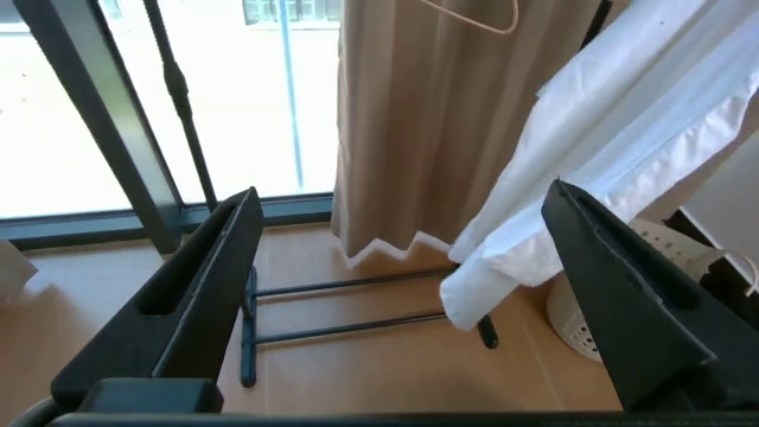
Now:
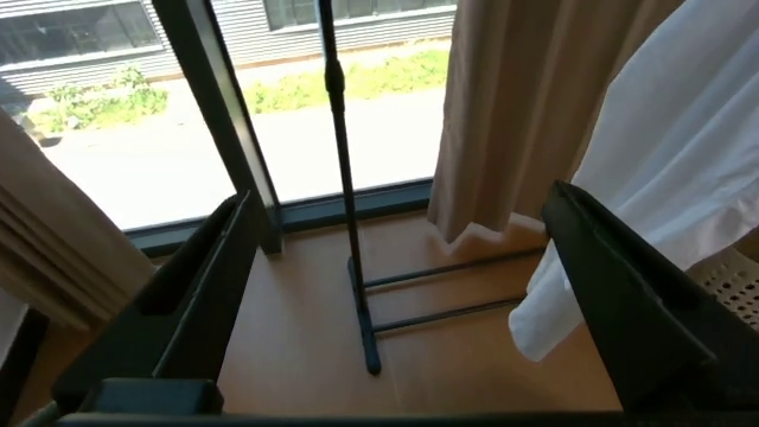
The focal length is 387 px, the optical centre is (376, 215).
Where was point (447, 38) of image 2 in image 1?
hidden
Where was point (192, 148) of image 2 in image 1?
[81, 138]
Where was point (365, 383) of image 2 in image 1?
[237, 396]
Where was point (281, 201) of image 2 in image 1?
[186, 201]
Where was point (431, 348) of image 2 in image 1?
[314, 363]
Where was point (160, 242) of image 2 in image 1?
[45, 233]
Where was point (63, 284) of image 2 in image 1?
out of view
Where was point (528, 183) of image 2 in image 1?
[432, 203]
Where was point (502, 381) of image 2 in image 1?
[379, 401]
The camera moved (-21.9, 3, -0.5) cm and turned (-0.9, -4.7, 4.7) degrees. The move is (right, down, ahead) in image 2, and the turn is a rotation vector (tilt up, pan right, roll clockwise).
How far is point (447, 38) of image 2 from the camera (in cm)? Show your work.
Match in image 1: hidden, so can't triangulate
Depth by eye ≈ 111.9 cm
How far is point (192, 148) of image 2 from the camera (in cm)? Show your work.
Match in image 1: (81, 138)
Lens distortion: small
Corrected for the turn = (81, 138) rotated by (0.9, 4.7, -4.7) degrees = (122, 158)
Parallax in x = 122 - 192 = -70 px
Pixels from centre = 122 - 376 = -254 px
Depth = (focal length · move right - pixels from centre · move ahead) / parallax = (387 · (-21.9) - (-254) · (-0.5)) / (-70) = (-8475.3 - 127) / (-70) = -8602.3 / (-70) = 122.9 cm
